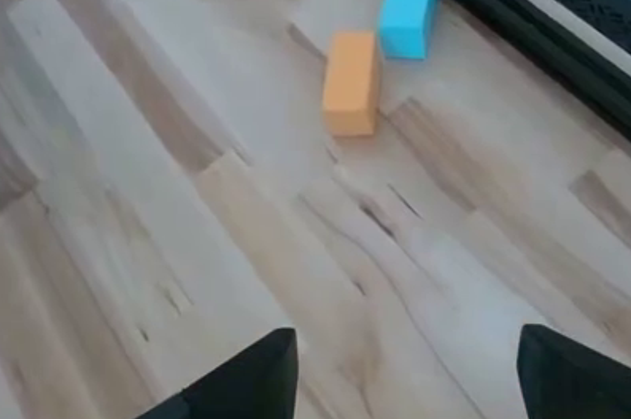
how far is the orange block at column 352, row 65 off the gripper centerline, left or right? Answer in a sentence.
Taken left-right from the claw, the orange block at column 352, row 65 is located 1.6 centimeters to the left.
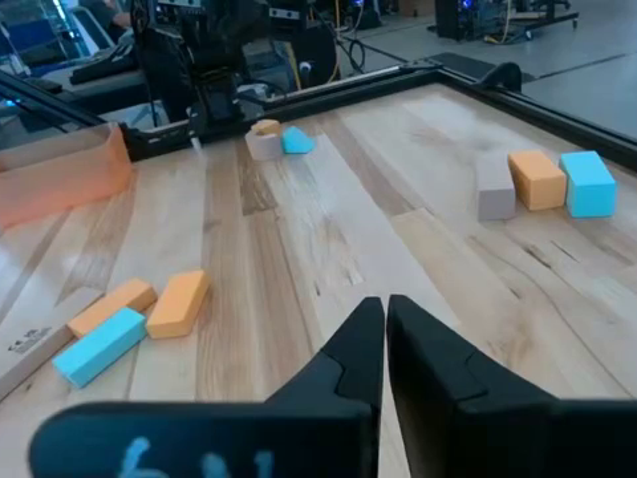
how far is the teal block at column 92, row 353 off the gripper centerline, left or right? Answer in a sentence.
Taken left-right from the claw, the teal block at column 92, row 353 is located 18.6 centimeters to the left.
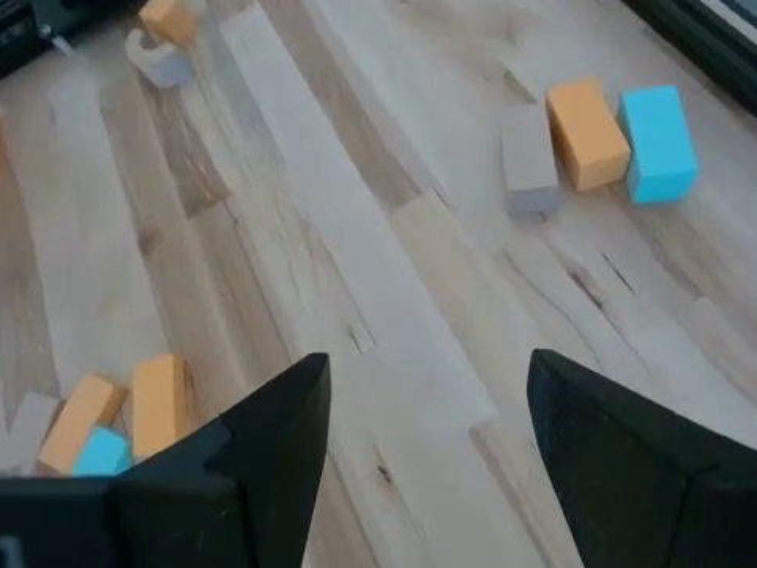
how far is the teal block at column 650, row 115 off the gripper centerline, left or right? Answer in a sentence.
Taken left-right from the claw, the teal block at column 650, row 115 is located 14.7 centimeters to the right.
